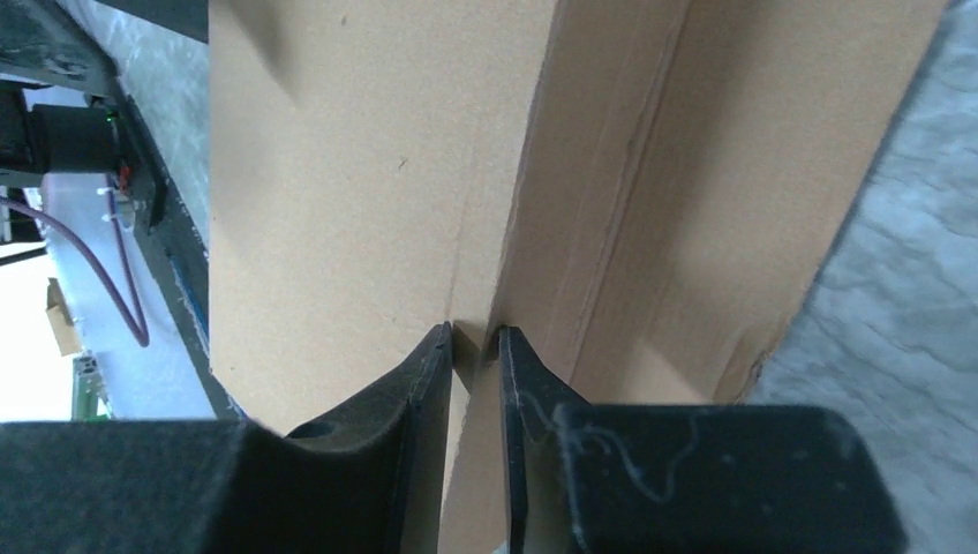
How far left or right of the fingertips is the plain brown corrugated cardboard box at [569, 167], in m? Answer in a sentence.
Taken left-right from the claw, the plain brown corrugated cardboard box at [569, 167] is located 0.024 meters to the right.
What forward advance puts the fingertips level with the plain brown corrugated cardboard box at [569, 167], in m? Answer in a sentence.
For the fingertips to be even with the plain brown corrugated cardboard box at [569, 167], the arm must advance 0.025 meters.
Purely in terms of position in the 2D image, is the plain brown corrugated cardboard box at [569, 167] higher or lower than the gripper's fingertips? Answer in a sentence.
The plain brown corrugated cardboard box at [569, 167] is higher in the 2D image.
